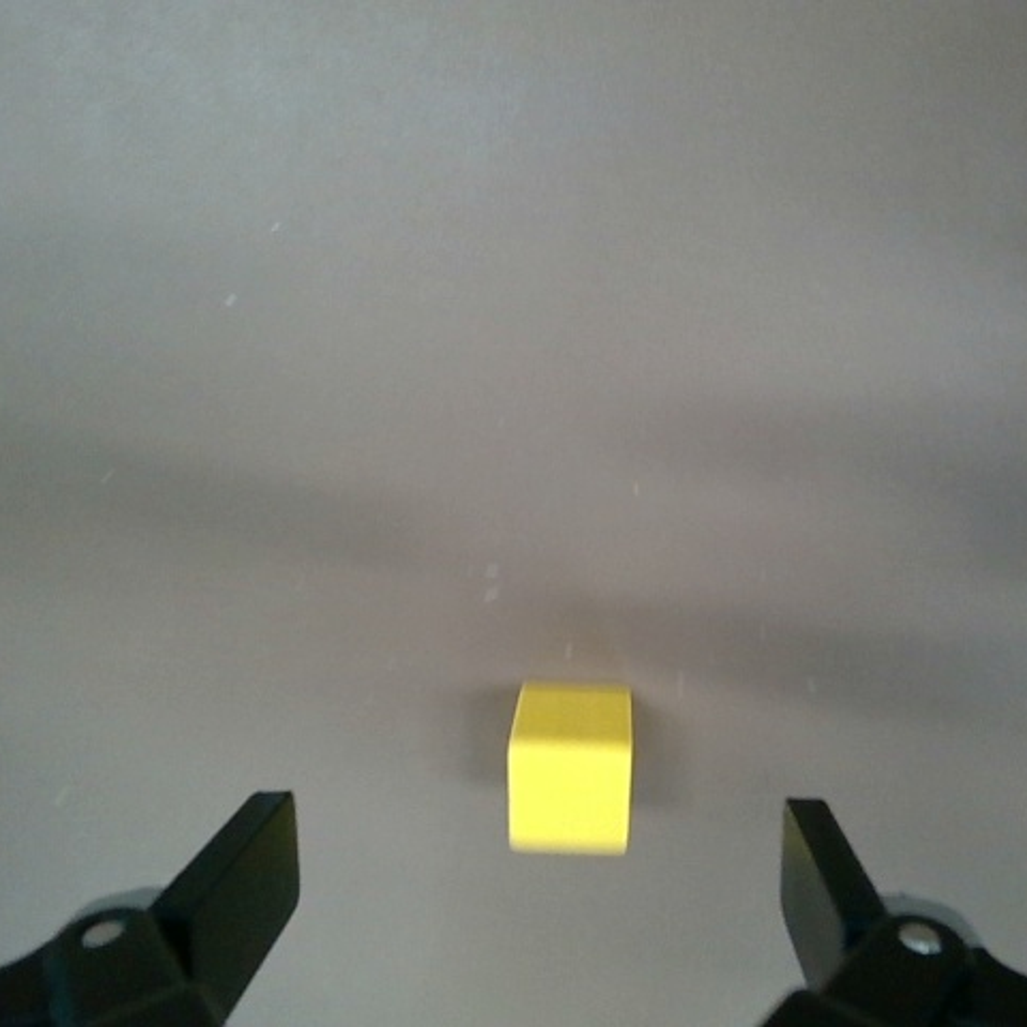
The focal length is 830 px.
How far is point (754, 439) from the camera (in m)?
0.338
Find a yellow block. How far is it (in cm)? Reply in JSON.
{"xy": [570, 749], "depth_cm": 33.3}
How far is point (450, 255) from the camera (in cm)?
31.7
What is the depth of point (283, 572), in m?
0.360
